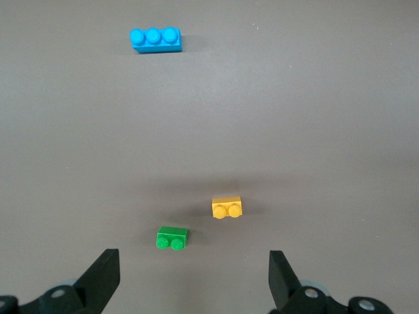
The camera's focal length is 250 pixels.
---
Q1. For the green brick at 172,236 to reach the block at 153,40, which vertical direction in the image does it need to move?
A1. Up

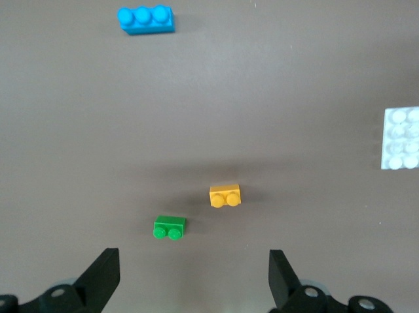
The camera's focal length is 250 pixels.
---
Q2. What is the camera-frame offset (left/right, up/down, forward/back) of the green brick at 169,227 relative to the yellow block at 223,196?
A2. 4.5 inches left, 2.5 inches down, 0.0 inches forward

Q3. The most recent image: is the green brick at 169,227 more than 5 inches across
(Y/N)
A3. N

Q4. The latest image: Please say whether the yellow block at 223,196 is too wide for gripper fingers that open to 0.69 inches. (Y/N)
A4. Y

